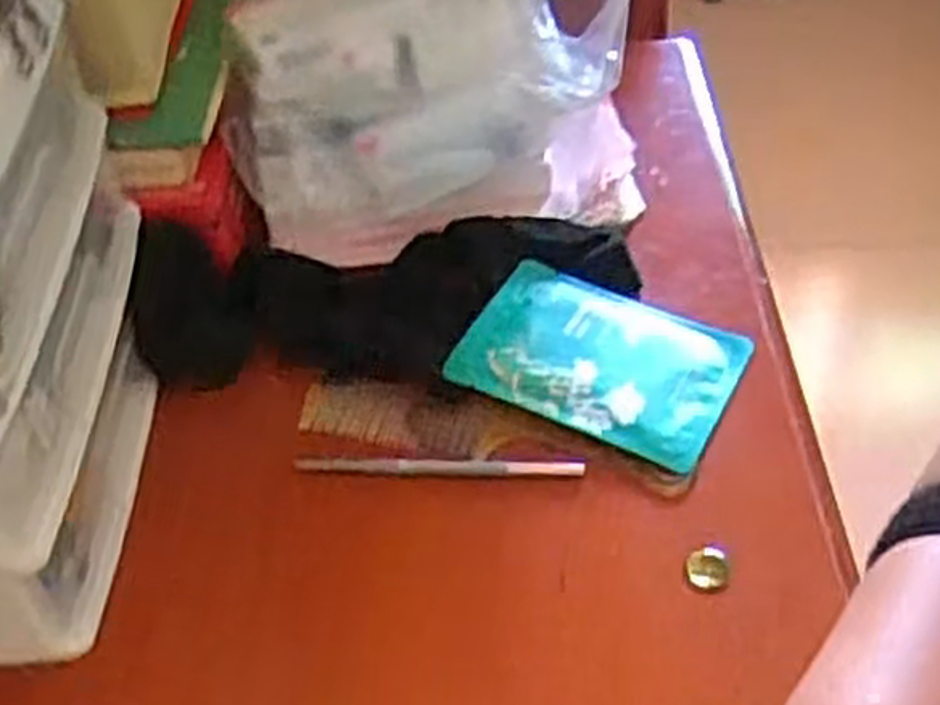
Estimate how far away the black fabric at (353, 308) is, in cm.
67.6
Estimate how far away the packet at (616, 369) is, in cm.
66.5
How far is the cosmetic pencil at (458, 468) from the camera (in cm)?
61.6
